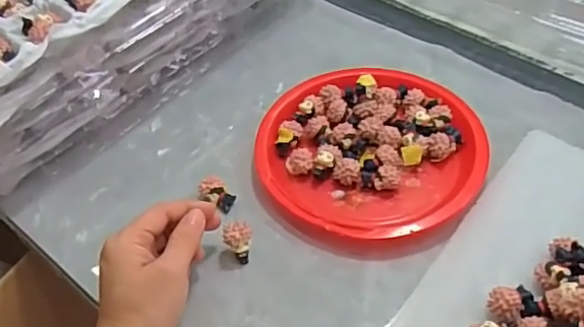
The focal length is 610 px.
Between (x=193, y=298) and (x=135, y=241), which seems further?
(x=193, y=298)

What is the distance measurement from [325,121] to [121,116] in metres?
0.18

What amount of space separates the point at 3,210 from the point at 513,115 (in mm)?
439

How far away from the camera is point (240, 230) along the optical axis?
43.4 centimetres

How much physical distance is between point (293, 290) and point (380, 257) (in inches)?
2.70

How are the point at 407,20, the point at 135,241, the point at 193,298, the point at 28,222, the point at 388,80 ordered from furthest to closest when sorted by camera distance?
the point at 407,20, the point at 388,80, the point at 28,222, the point at 193,298, the point at 135,241

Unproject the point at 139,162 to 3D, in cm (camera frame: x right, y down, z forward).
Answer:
(-13.1, 0.0, 52.1)

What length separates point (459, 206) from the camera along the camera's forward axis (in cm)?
45.7

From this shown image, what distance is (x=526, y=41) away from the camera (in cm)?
60.0

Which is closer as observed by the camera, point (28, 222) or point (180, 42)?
point (28, 222)

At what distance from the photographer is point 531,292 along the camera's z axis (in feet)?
1.34

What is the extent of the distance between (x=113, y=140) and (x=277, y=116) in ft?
0.48

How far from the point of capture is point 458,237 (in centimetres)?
44.2

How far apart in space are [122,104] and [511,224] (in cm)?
33.5

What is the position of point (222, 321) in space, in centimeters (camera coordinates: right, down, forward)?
(-4.8, 10.8, 41.5)

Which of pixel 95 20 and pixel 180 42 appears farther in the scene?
pixel 180 42

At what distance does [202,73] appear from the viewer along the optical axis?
0.60m

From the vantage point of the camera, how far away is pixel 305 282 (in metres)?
0.43

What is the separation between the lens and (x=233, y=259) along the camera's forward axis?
0.45 meters

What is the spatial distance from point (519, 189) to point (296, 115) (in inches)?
7.51

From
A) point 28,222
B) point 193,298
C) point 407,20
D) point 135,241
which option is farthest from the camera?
point 407,20

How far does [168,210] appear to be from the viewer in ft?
1.34

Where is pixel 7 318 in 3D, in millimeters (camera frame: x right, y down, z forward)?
(-234, 128, 499)
